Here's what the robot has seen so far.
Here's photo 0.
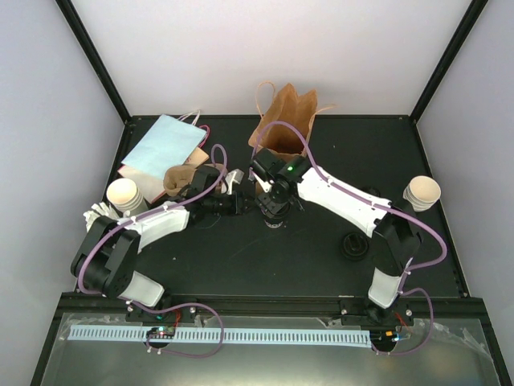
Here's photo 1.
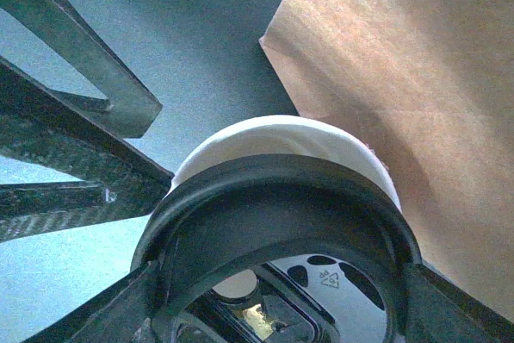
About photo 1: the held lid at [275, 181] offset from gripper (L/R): Left 0.2 centimeters
